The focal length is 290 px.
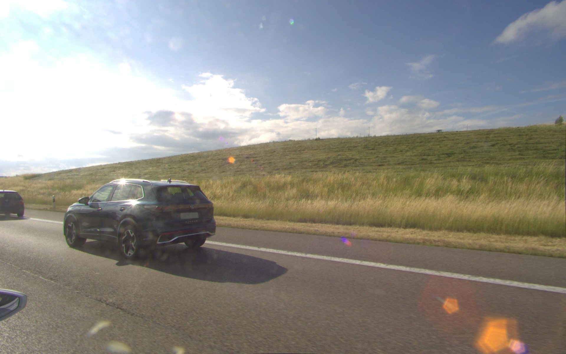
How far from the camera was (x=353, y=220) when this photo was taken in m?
12.2

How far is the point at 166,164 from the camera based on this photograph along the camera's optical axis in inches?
2931

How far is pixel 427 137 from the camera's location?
203 feet

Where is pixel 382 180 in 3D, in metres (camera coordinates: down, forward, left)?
(-0.16, 25.14, -8.61)

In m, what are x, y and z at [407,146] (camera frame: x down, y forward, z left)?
(-5.81, 49.24, -21.14)

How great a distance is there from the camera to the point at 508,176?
21120mm

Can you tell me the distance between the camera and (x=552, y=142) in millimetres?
36396

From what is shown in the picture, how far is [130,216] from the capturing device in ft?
19.2

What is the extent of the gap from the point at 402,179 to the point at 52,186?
52.7 m

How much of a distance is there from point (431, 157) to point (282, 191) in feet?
73.1

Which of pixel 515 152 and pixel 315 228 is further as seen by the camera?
pixel 515 152

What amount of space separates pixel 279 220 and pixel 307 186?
9930 millimetres

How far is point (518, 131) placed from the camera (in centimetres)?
5297

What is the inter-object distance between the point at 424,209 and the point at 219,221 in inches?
358

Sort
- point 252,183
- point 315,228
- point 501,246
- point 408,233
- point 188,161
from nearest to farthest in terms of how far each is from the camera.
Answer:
point 501,246, point 408,233, point 315,228, point 252,183, point 188,161

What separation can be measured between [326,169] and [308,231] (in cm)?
2874

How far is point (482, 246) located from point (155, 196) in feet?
25.7

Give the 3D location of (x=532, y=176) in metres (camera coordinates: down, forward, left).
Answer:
(-0.40, 20.56, -17.69)

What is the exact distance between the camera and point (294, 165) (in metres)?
43.6

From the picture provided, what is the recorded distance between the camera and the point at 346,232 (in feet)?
31.4

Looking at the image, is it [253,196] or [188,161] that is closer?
[253,196]

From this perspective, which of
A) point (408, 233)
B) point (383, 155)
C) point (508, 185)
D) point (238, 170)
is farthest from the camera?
point (238, 170)

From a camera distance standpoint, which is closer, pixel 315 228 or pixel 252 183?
pixel 315 228
